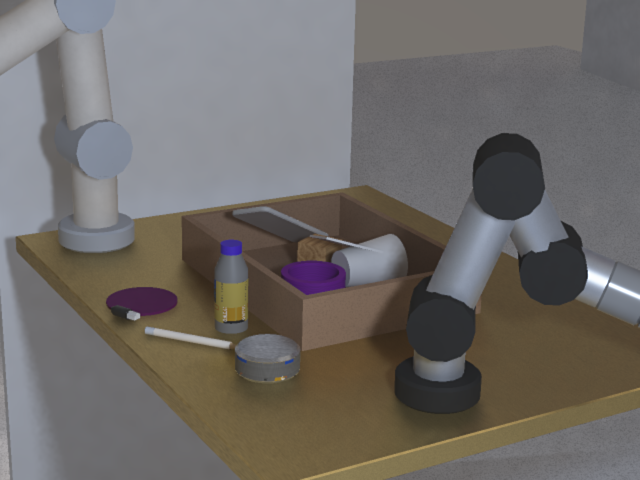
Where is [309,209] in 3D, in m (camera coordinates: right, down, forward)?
(-0.018, -0.051, 2.086)

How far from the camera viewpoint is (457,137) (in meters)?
5.589

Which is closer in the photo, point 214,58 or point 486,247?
point 486,247

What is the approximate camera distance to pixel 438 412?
1509 millimetres

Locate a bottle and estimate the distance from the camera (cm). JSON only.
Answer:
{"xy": [231, 289], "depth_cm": 170.9}

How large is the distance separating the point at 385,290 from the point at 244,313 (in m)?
0.199

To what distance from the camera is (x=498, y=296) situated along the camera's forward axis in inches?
74.29

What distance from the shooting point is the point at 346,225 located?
6.906 ft

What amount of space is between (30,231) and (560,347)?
988mm

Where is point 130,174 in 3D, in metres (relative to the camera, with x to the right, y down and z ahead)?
(-0.346, -0.120, 2.262)

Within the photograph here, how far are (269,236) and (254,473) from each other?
0.736m

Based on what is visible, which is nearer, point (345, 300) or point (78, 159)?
point (345, 300)

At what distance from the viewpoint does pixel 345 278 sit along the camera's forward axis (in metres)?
1.821

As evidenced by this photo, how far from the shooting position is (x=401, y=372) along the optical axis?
1.542 metres

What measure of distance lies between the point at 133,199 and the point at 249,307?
558mm

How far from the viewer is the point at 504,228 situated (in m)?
1.454

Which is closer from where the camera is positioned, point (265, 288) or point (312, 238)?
point (265, 288)

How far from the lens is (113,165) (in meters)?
2.000

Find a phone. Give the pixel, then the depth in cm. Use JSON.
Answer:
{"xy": [277, 223], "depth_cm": 194.9}
